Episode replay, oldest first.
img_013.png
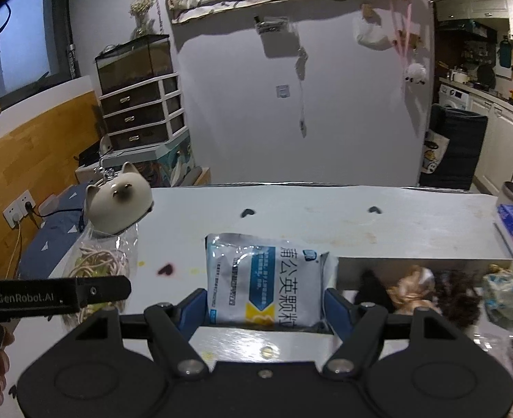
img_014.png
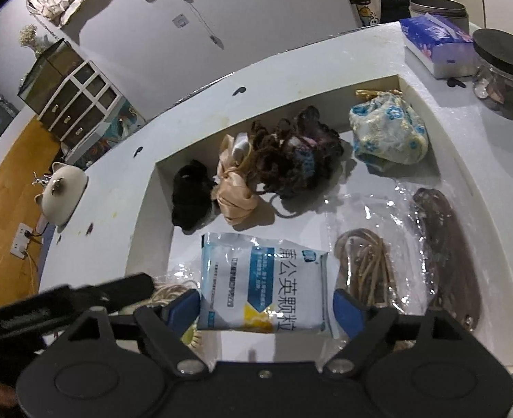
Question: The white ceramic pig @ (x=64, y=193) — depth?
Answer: ~0.544m

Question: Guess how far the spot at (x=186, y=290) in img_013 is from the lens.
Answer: ~0.367m

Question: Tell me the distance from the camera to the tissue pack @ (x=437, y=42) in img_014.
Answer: ~0.203m

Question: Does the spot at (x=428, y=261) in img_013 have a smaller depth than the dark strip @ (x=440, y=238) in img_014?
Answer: no

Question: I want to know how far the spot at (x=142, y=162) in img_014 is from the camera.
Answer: ~0.467m

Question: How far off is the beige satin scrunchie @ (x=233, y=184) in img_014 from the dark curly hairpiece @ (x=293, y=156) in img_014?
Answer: ~0.067m

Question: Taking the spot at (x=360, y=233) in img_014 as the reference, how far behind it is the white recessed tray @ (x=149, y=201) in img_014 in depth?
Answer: ~0.111m

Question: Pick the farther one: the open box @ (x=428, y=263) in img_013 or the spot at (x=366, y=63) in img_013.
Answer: the spot at (x=366, y=63) in img_013

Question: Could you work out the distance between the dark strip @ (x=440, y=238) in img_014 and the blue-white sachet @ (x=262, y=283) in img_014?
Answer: ~0.135m

